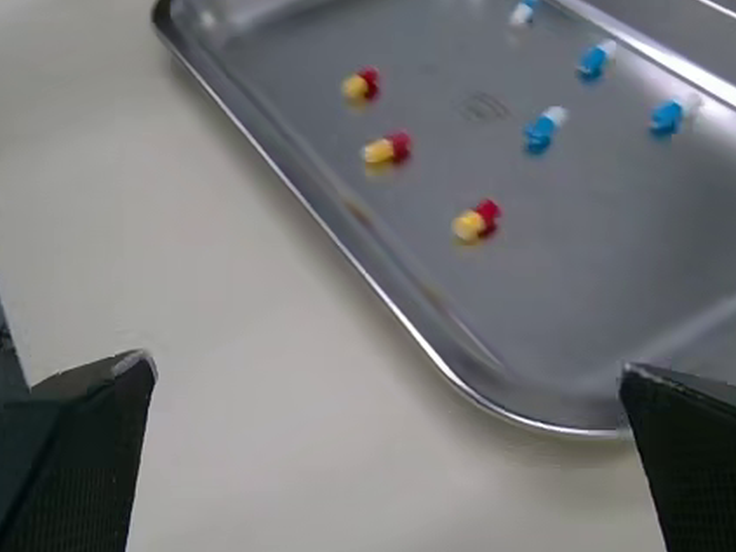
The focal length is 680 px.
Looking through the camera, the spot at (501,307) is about 23 centimetres away.
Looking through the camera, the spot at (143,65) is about 36 centimetres away.
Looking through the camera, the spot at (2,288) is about 25 centimetres away.
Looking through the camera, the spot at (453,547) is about 18 centimetres away.
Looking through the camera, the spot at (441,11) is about 37 centimetres away.
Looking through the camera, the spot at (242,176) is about 29 centimetres away.
